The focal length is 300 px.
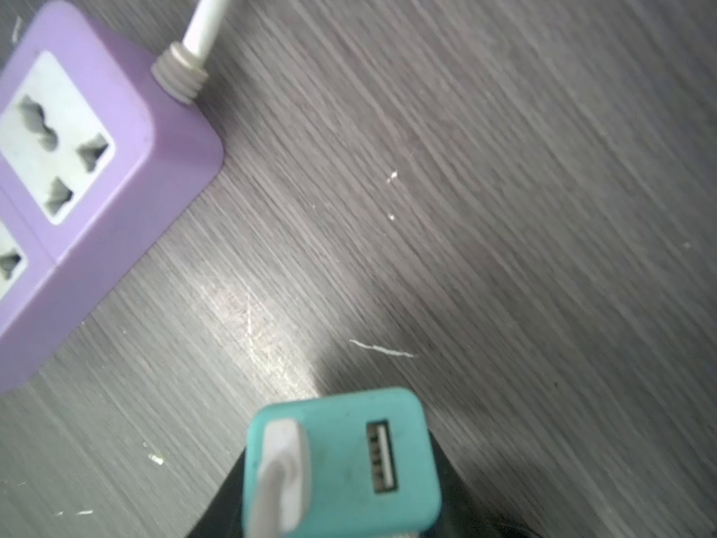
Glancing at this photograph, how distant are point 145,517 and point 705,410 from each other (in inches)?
8.87

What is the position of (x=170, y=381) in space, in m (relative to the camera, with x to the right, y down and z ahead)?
(-0.081, 0.045, 0.129)

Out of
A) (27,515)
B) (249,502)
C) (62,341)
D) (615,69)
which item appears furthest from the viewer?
(27,515)

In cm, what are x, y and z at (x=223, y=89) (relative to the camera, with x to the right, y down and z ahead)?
(-4.8, -6.0, 10.8)

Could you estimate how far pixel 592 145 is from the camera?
90mm

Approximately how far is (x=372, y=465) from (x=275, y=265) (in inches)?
2.88

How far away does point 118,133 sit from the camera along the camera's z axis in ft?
0.275

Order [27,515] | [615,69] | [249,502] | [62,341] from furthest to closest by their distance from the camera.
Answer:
[27,515], [62,341], [615,69], [249,502]

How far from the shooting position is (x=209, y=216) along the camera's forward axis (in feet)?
0.379

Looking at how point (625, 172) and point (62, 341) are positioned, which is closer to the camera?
point (625, 172)

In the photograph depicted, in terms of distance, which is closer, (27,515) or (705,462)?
(705,462)

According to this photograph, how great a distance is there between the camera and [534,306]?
98 mm

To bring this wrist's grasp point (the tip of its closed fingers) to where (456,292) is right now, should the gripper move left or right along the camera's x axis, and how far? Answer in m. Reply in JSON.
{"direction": "right", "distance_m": 0.033}

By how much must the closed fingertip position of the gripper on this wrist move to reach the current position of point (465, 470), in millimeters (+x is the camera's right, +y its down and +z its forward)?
(38, 18, 15)

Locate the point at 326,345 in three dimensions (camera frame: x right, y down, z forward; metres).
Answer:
(-0.012, 0.027, 0.113)

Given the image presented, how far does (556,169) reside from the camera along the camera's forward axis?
0.092 m

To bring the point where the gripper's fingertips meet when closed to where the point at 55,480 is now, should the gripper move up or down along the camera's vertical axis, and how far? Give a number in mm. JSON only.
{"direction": "down", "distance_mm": 49}

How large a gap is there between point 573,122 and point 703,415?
93mm

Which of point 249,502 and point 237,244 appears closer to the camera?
point 249,502

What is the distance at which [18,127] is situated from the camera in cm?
8.9

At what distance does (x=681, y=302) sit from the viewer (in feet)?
0.296

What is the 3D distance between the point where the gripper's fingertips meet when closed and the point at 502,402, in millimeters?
51

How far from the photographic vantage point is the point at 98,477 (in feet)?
0.475

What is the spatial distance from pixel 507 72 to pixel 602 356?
3.48 inches

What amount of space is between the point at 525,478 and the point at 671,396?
0.052 metres

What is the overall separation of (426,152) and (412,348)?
0.063 metres

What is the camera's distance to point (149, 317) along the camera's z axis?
127 mm
